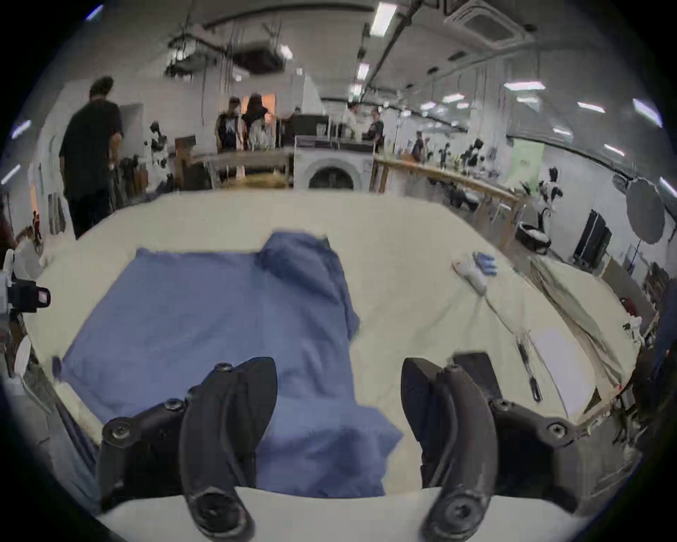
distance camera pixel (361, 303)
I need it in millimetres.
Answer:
That's 361 mm.
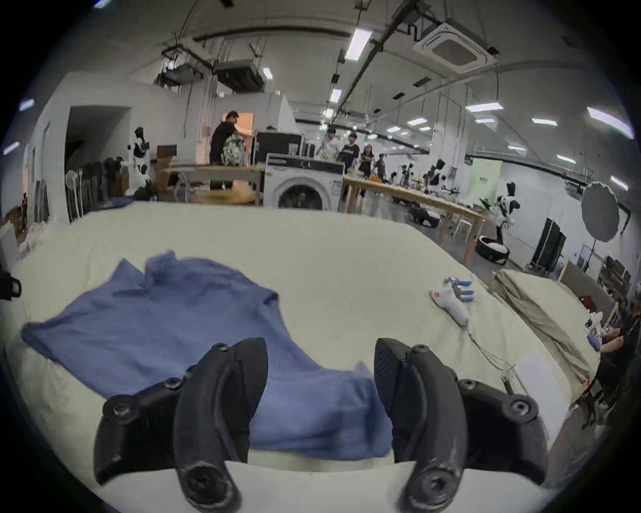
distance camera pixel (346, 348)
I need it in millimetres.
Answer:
That's 287 mm.
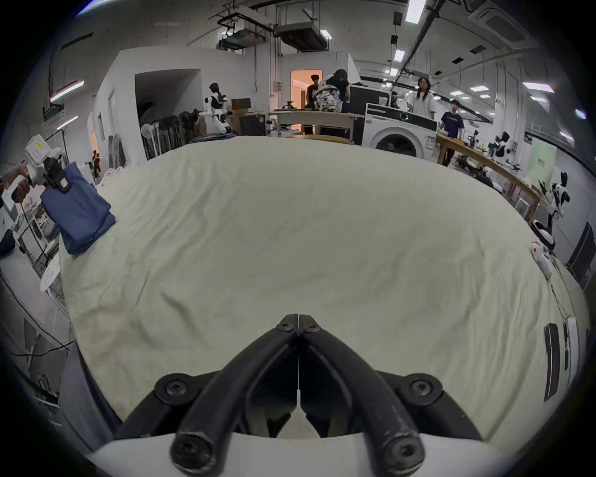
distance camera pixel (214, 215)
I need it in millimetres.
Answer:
That's 285 mm.
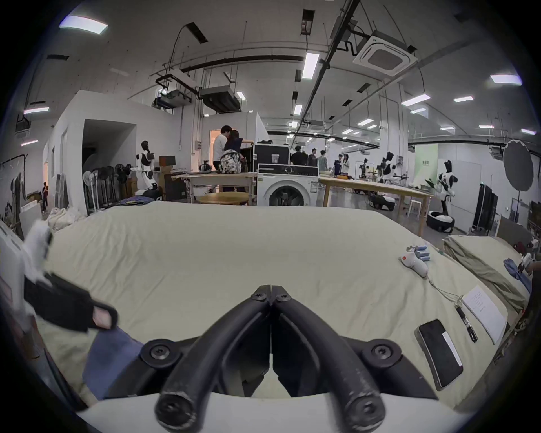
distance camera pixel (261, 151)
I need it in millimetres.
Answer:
That's 3079 mm.
